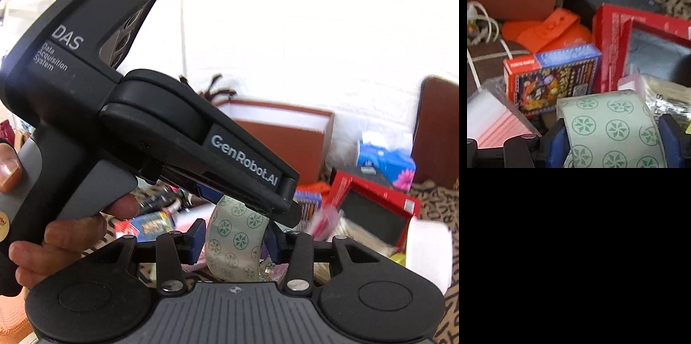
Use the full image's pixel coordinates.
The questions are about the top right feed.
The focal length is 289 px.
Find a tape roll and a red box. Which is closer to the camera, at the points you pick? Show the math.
Tape roll: pixel (613, 140), depth: about 11.9 cm
Red box: pixel (651, 47), depth: about 29.3 cm
Comparison: 11.9 < 29.3
Closer to the camera: tape roll
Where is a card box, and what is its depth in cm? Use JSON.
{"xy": [551, 82], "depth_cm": 24.9}
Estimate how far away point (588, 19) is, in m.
0.346
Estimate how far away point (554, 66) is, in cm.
24.1
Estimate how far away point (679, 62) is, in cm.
30.6
